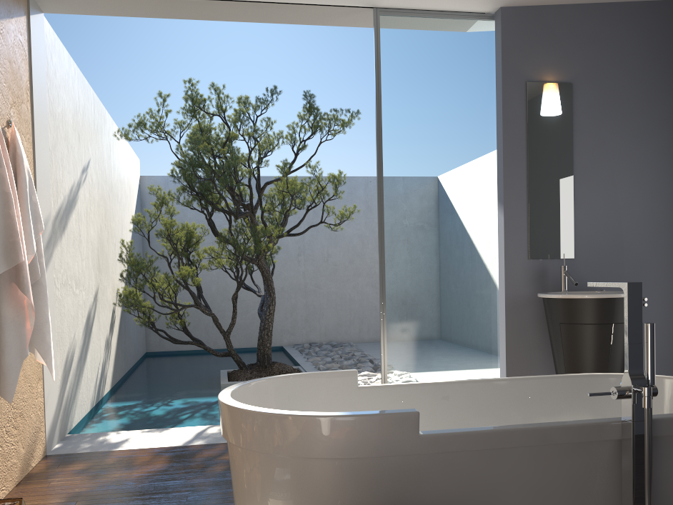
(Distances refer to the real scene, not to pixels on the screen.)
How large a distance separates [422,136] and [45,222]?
2.68m

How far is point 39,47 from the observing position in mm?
4342

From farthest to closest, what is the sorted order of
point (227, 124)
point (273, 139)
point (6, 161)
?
point (273, 139) → point (227, 124) → point (6, 161)

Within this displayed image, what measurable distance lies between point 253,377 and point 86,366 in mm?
2069

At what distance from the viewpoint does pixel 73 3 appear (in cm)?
436

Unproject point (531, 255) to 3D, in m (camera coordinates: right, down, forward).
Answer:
(1.41, 0.02, 4.59)

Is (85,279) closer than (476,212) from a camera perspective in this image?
No

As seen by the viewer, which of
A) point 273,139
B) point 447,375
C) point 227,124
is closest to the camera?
point 447,375

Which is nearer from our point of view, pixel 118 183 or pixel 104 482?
pixel 104 482

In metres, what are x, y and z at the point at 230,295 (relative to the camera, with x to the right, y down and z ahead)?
(-1.70, 0.69, 10.08)

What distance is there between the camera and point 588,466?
2023mm

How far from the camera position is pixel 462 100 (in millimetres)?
4675

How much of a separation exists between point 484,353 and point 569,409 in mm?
1730

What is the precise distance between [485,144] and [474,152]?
0.35 feet

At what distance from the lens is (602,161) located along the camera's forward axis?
474 centimetres

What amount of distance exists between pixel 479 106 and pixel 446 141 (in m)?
0.37

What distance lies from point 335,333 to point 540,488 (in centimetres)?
842

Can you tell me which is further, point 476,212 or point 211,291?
point 211,291

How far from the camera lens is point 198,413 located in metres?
5.43

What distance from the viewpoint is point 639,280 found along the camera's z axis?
476 cm

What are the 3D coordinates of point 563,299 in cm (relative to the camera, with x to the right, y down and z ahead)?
(145, 30, 405)

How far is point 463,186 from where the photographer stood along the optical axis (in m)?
4.65

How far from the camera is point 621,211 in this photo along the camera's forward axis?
4.75 meters
